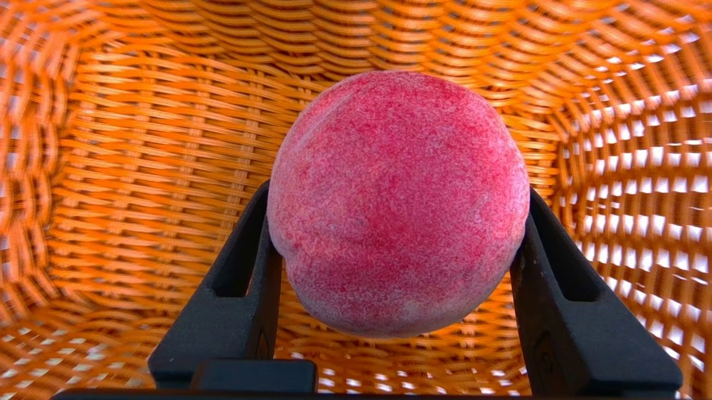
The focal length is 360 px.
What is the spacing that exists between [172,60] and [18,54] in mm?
55

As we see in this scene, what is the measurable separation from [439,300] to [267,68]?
0.442ft

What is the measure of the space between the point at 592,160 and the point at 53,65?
0.789 feet

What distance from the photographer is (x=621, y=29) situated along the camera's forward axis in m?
0.125

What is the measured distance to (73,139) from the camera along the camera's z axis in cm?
16.3

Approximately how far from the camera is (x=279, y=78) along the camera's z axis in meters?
0.169

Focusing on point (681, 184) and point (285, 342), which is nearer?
point (681, 184)

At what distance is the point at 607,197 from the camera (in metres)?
0.153

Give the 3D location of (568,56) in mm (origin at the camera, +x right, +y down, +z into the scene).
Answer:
(84, -58, 143)

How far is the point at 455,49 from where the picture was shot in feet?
0.475

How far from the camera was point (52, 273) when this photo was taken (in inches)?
6.36

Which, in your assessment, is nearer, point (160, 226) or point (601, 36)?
point (601, 36)

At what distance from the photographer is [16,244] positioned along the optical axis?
152mm

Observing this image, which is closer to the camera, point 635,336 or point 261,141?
point 635,336

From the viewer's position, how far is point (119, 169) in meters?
0.165

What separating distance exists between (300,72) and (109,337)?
0.465ft

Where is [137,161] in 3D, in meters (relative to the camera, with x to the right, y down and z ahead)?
(-0.102, -0.019, 0.165)

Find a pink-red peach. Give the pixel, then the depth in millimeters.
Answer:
(397,203), 79 millimeters
